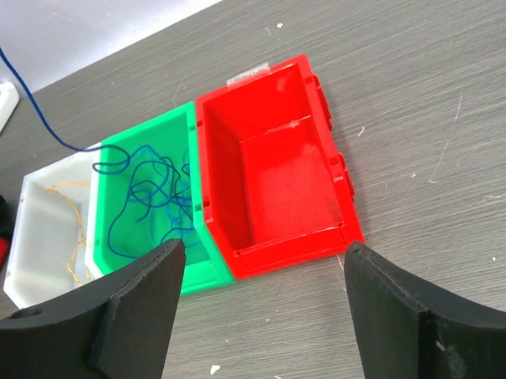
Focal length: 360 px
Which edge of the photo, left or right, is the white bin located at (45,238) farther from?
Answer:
right
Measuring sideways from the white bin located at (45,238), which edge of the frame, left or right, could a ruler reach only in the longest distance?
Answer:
right
